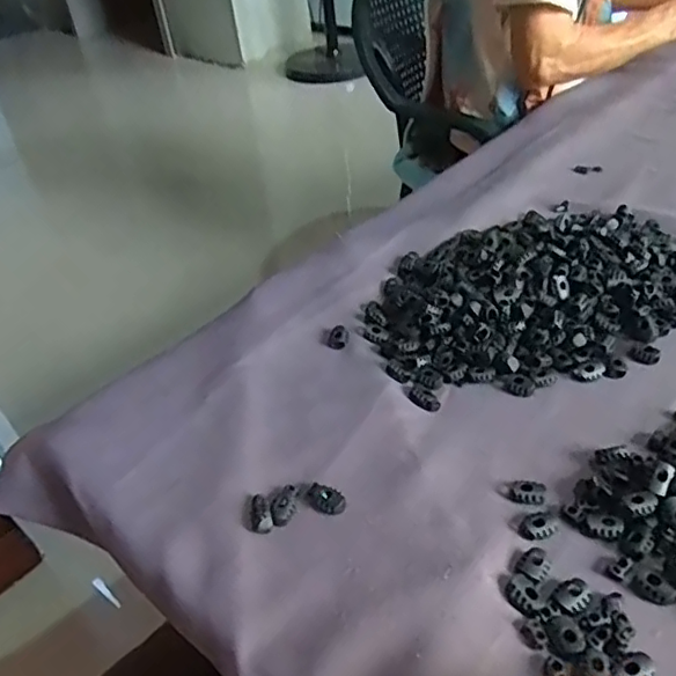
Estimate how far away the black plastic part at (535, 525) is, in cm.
40.7
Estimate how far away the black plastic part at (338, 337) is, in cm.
56.6
